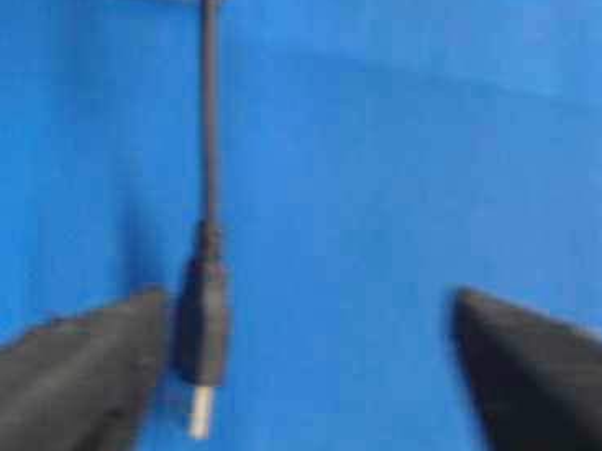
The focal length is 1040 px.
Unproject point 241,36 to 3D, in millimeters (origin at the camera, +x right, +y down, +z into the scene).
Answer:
(-15, -47, 264)

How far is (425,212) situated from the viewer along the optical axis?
0.27 m

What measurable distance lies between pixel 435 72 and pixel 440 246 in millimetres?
48

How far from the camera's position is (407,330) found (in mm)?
259

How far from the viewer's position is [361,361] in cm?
25.4

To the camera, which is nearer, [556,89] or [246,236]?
[246,236]

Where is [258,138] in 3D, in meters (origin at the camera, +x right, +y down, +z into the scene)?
(-0.011, -0.022, 0.260)

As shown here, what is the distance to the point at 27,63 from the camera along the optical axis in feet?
0.80

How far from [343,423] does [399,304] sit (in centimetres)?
3.3

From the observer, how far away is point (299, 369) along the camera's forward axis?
25.0cm

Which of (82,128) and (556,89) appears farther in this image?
(556,89)

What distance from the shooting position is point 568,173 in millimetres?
283

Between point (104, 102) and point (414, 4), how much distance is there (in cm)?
9.0

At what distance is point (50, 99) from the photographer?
9.62 inches

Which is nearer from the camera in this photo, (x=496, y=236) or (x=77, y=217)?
(x=77, y=217)

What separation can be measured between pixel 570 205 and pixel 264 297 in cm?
8.9

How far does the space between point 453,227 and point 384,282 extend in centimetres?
2.5

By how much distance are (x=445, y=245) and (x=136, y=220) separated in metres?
0.08

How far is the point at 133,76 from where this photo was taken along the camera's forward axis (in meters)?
0.25

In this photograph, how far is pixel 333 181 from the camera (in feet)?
0.86

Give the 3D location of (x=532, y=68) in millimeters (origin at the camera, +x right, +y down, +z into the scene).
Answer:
(63, -43, 289)
